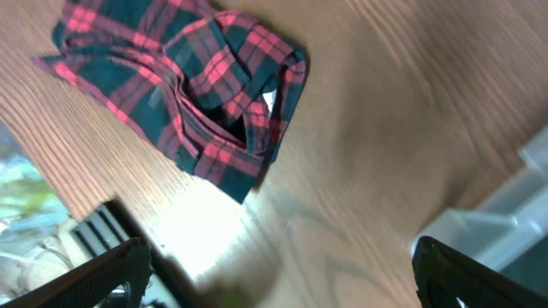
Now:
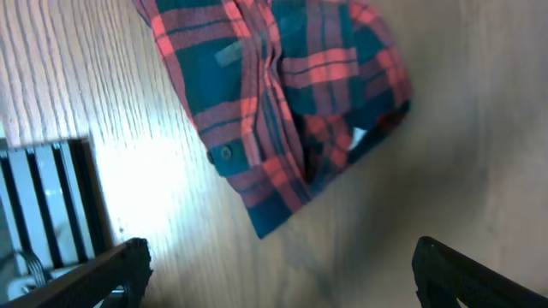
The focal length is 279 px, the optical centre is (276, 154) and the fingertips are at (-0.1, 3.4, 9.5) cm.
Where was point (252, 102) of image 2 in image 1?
[178, 118]
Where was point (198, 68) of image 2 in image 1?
[143, 117]
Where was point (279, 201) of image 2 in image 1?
[234, 171]
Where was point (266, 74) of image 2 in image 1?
[177, 96]
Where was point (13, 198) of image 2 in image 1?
[91, 252]
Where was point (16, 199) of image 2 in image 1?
[93, 251]
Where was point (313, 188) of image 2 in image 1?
[251, 150]
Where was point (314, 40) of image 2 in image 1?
[203, 56]
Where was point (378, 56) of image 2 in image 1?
[248, 39]
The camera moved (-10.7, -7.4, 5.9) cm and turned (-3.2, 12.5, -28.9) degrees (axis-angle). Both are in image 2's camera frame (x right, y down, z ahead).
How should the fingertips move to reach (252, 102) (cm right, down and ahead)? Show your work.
In image 1: (178, 118)
Lens distortion: small
Corrected for the turn = (178, 118) rotated by (3.2, -12.5, 28.9) degrees = (142, 34)
Shift in x = 142 - 252 = -110 px
Pixels from centre = 142 - 276 = -134 px
Depth = (focal length · move right - pixels from centre · move ahead) / shift = (279 · (-10.7) - (-134) · 5.9) / (-110) = (-2985.3 - (-790.6)) / (-110) = -2194.7 / (-110) = 20.0 cm
Right of the camera = (x - centre x) · depth / focal length = (252 - 276) · 20.0 / 279 = -1.7 cm
Down from the camera = (y - centre y) · depth / focal length = (102 - 154) · 20.0 / 279 = -3.7 cm
From the fingertips = (right, down, depth) - fingertips = (-1.7, -3.7, 20.0) - (-0.1, 3.4, 9.5) = (-1.6, -7.1, 10.5) cm
Is that point where the fingertips would close? no
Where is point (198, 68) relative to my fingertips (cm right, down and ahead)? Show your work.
In image 1: (143, 117)
Lens distortion: small
Corrected for the turn = (143, 117) rotated by (3.2, -12.5, 28.9) degrees = (104, 10)
Shift in x = 104 - 198 = -94 px
Pixels from centre = 104 - 276 = -172 px
Depth = (focal length · move right - pixels from centre · move ahead) / shift = (279 · (-10.7) - (-172) · 5.9) / (-94) = (-2985.3 - (-1014.8)) / (-94) = -1970.5 / (-94) = 21.0 cm
Right of the camera = (x - centre x) · depth / focal length = (198 - 276) · 21.0 / 279 = -5.9 cm
Down from the camera = (y - centre y) · depth / focal length = (68 - 154) · 21.0 / 279 = -6.5 cm
From the fingertips = (right, down, depth) - fingertips = (-5.9, -6.5, 21.0) - (-0.1, 3.4, 9.5) = (-5.8, -9.9, 11.5) cm
Is that point where the fingertips would close? no
